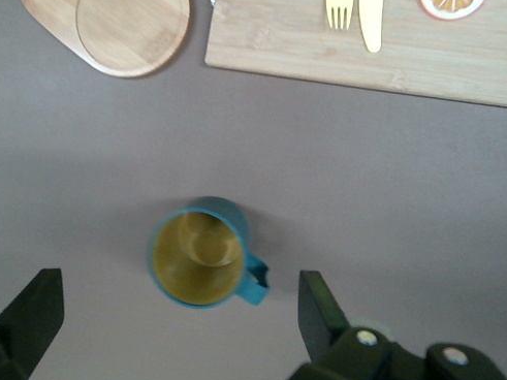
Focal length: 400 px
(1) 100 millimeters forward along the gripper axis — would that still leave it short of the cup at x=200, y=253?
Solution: yes
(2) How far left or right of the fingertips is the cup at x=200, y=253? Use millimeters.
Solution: right by 5
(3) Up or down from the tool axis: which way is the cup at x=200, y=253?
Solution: down
